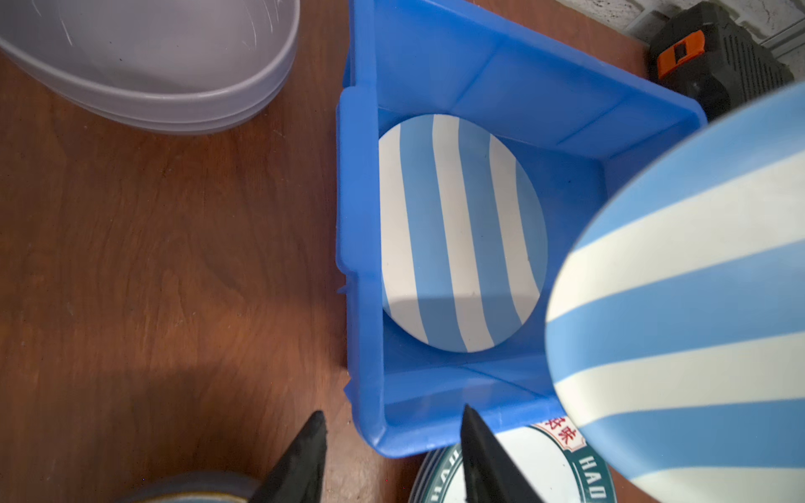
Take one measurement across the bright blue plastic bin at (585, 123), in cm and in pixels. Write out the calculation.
Actual size ≈ 26.7 cm
Opposite edges: (364, 438), (540, 34)
Size in pixels = √((540 − 364)² + (438 − 34)²) = 441 px
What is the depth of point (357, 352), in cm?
12.9
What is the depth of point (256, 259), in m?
0.205
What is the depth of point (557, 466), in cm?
26.0
